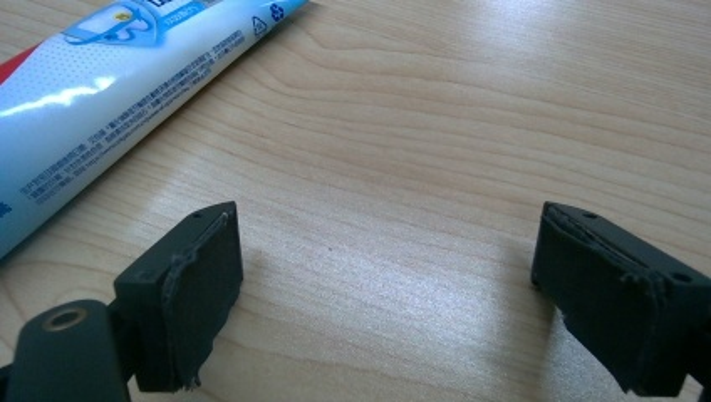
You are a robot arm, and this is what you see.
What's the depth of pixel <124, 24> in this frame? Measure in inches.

4.6in

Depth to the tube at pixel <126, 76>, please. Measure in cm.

10.9cm

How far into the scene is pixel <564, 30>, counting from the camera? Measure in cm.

15.2cm

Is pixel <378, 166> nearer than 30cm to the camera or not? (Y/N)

Y

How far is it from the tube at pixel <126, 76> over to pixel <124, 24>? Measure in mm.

21mm

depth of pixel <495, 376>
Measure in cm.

9.1cm

